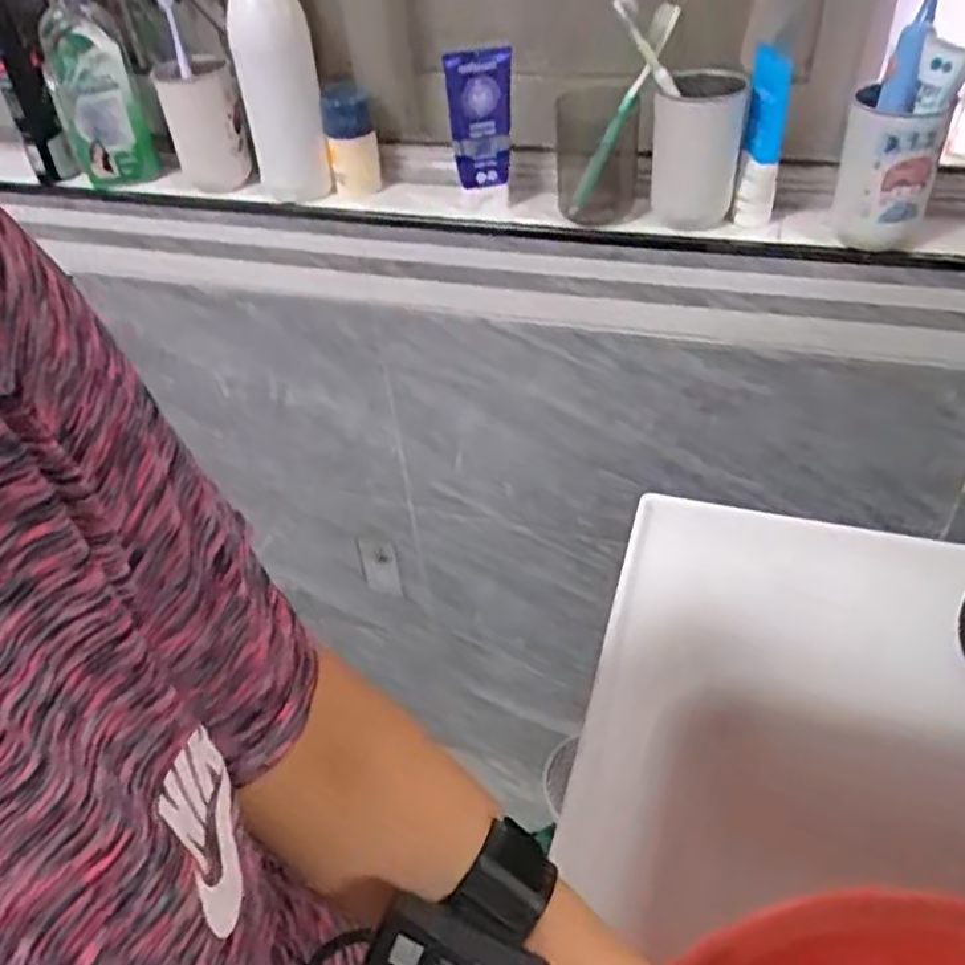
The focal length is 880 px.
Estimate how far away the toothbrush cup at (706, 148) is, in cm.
82.9
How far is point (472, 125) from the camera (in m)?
0.811
